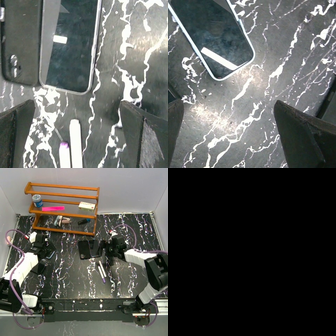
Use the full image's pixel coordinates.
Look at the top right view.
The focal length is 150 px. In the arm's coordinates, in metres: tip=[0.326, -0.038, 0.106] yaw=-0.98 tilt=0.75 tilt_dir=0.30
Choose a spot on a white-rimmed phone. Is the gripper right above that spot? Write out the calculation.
White-rimmed phone: at (212, 34)
Where the gripper would land: (214, 87)
Error right in the image ≈ -0.001 m
Error up in the image ≈ 0.077 m
Image right, in the arm's axes = (cos(yaw), sin(yaw)) = (cos(-0.98), sin(-0.98)) = (0.557, -0.830)
Image up, in the arm's axes = (-sin(yaw), cos(yaw)) = (0.830, 0.557)
Move = error right × image right + error up × image up = -0.001 × (0.557, -0.830) + 0.077 × (0.830, 0.557) = (0.063, 0.044) m
Target = tip + move = (0.326, -0.038) + (0.063, 0.044) = (0.389, 0.006) m
Distance to move = √(0.063² + 0.044²) = 0.077 m
Lined up (within 0.02 m)? 0.077 ≥ 0.02, so no
